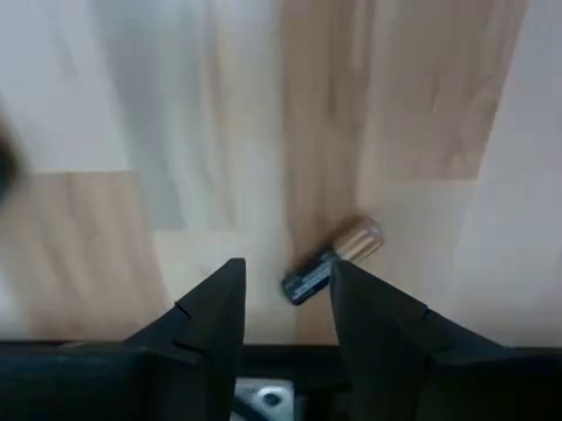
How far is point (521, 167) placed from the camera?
147 millimetres

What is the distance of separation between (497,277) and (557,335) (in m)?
0.054

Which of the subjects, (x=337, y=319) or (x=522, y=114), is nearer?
(x=337, y=319)

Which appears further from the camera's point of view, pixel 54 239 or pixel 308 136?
pixel 54 239

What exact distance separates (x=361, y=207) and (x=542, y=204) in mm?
71

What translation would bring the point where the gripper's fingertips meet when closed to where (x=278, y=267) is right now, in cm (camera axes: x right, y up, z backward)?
(-0.4, -0.6, -6.4)

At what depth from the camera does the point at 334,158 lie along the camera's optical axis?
0.145 metres

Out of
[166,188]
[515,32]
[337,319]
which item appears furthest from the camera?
[166,188]

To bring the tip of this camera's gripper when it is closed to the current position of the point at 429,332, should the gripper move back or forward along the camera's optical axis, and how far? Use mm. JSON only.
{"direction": "back", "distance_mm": 44}

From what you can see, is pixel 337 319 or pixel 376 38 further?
pixel 376 38

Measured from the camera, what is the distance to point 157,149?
14.2cm

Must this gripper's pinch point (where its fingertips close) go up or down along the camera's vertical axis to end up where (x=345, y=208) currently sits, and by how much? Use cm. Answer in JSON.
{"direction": "up", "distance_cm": 2.1}

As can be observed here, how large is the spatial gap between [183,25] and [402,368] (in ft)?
0.373

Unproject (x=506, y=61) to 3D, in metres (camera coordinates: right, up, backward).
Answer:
(0.072, 0.048, -0.126)

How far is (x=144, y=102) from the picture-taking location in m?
0.132

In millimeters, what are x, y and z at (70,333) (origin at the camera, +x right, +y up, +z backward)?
(-117, -69, -202)

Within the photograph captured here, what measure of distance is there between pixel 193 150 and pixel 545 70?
121 mm

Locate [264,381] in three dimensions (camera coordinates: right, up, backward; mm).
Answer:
(-9, -86, -189)

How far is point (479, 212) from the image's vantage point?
0.157 meters

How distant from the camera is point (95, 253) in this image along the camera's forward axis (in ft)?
0.559

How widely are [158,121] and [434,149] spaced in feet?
0.333

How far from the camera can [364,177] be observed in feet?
0.489

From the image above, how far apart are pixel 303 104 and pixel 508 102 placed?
0.069 metres

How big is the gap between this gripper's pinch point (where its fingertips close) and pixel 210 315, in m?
0.043

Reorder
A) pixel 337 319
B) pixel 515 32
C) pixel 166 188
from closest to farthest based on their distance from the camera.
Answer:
pixel 337 319 < pixel 515 32 < pixel 166 188

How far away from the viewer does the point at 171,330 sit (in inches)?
2.51

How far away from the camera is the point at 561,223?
0.160 meters
